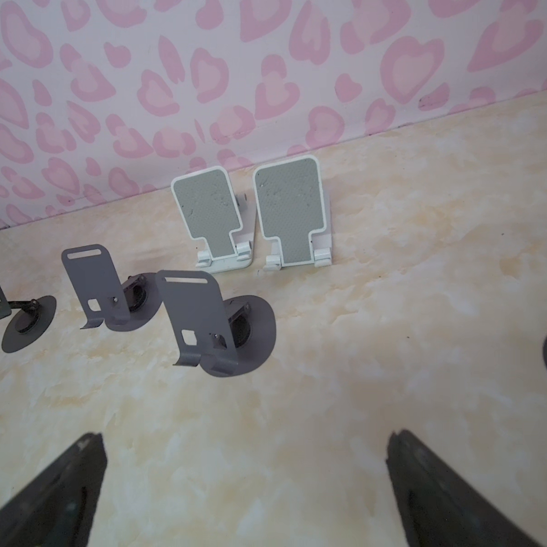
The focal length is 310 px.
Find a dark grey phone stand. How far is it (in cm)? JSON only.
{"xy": [226, 331], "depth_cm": 23.7}
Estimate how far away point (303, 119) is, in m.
0.460
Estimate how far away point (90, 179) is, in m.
0.596
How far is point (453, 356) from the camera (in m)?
0.225
